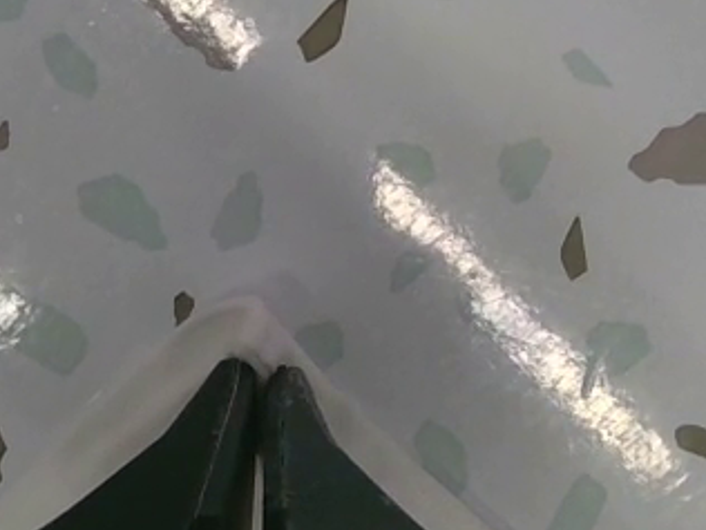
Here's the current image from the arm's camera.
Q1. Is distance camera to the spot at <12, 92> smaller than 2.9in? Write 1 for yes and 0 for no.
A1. 0

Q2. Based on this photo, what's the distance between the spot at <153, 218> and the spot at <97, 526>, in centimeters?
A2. about 7.6cm

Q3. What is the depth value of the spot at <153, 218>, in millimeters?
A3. about 148mm

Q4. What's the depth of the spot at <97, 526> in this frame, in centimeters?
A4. about 8.0cm

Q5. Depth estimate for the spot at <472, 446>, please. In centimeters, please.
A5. about 15.9cm

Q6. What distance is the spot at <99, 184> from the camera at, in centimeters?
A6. about 14.7cm

